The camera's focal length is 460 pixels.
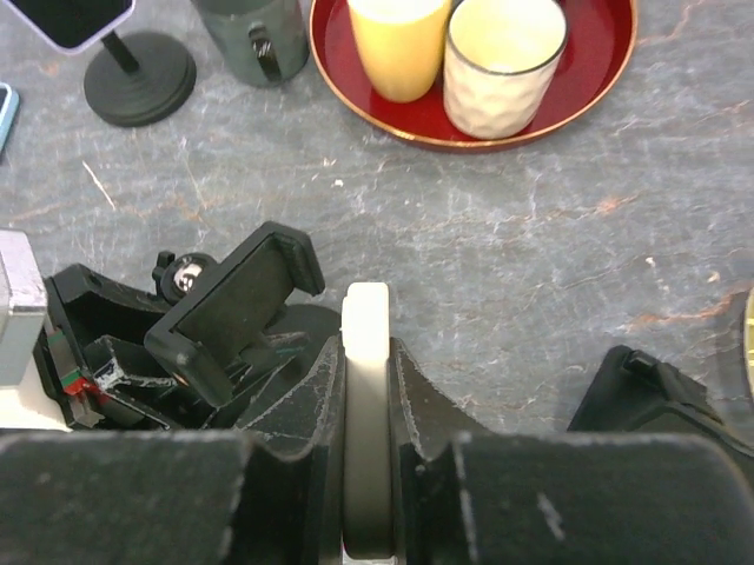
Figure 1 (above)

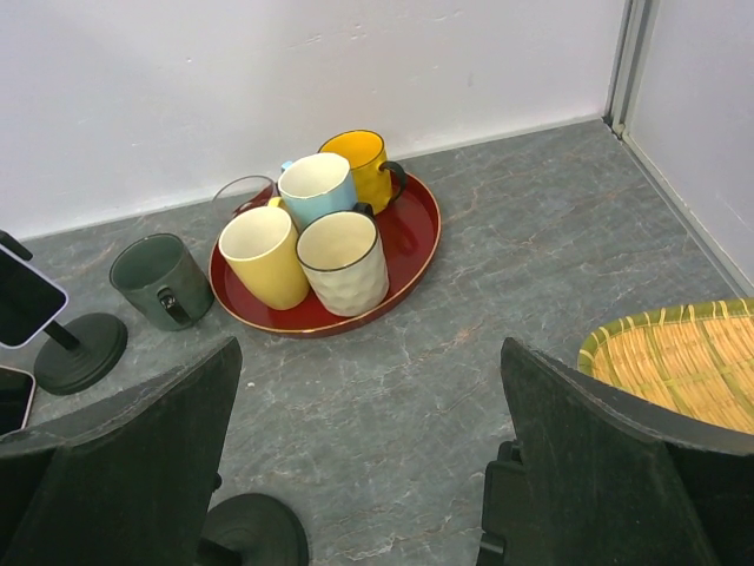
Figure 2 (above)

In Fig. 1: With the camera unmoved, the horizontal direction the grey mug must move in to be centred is right.
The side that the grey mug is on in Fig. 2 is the left.
